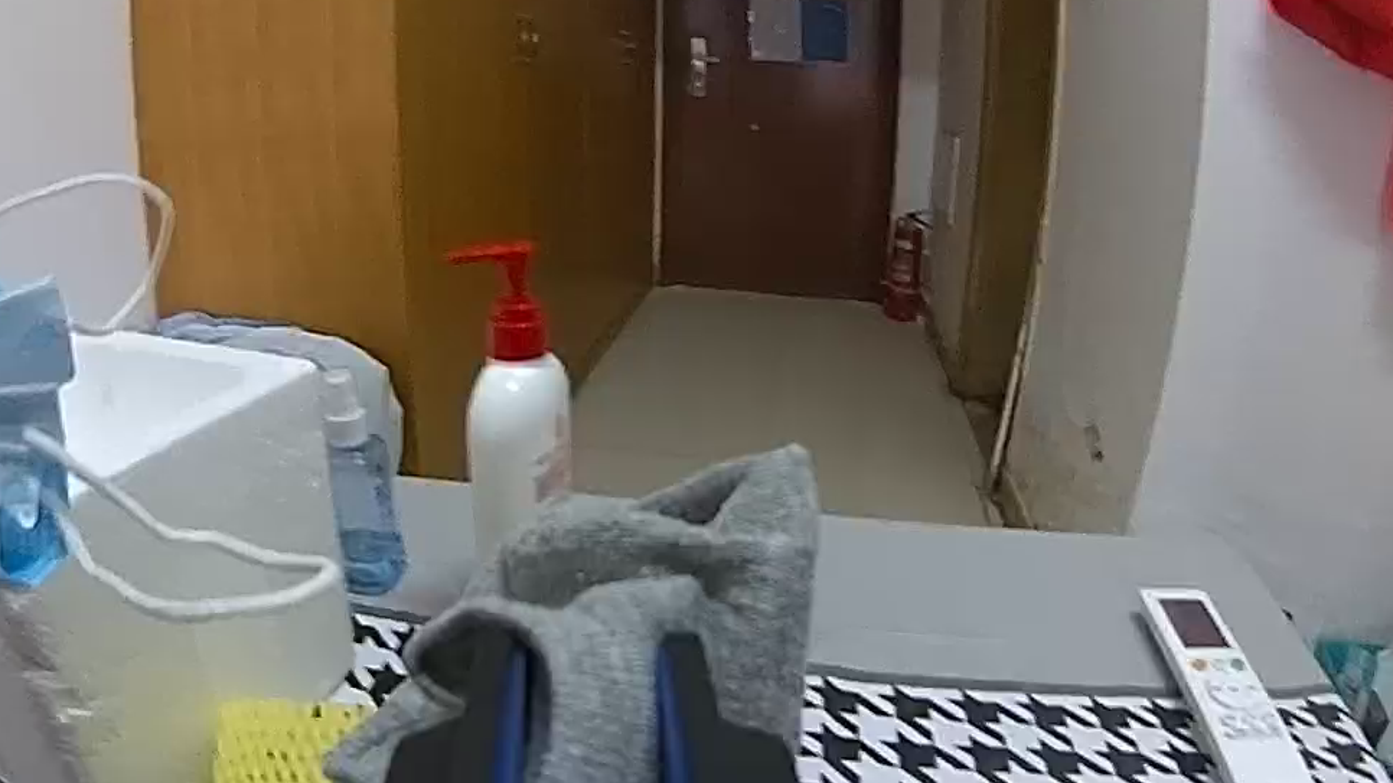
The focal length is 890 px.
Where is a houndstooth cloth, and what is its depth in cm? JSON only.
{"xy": [949, 747], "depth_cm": 36.3}
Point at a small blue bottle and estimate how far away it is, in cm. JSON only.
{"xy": [362, 502], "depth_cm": 47.4}
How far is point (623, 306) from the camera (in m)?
3.405
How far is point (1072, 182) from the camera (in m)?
1.632
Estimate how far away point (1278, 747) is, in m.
0.303
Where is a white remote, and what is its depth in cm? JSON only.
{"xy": [1230, 704], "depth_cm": 33.5}
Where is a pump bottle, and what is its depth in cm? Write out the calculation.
Pixel: (516, 444)
Edge pixels: (468, 407), (572, 398)
Size in the image = sqrt((572 - 468)^2 + (407 - 398)^2) = 104 px
True size: about 4.9 cm
Depth = focal length * true size / size in the image = 890 * 4.9 / 104 = 41.9 cm
